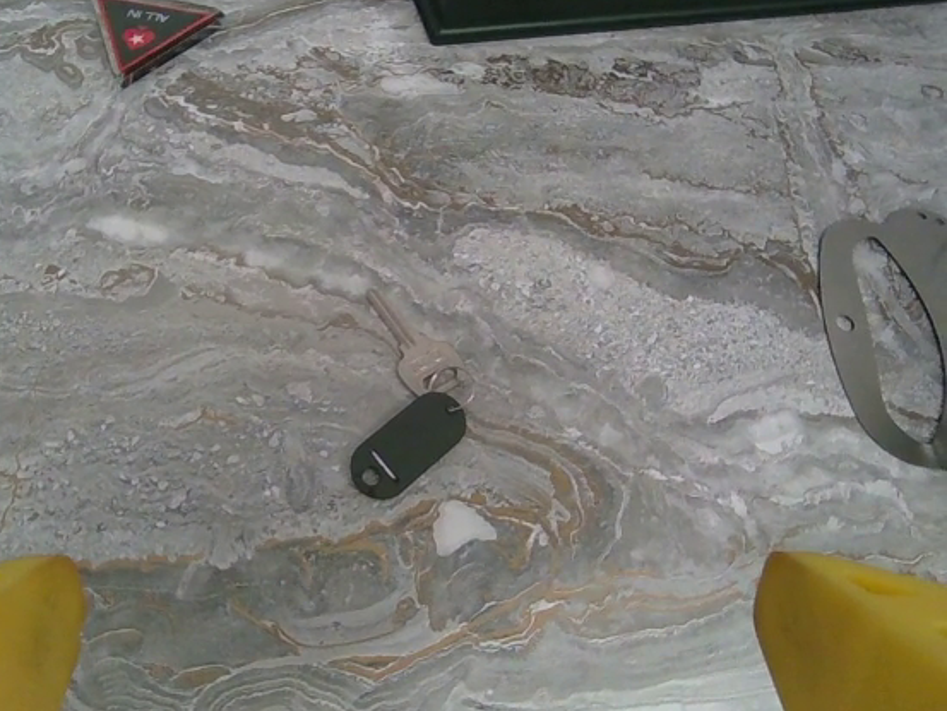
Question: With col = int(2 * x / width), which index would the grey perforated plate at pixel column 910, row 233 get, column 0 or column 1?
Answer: column 1

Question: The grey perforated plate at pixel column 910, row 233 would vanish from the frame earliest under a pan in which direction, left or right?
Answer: left

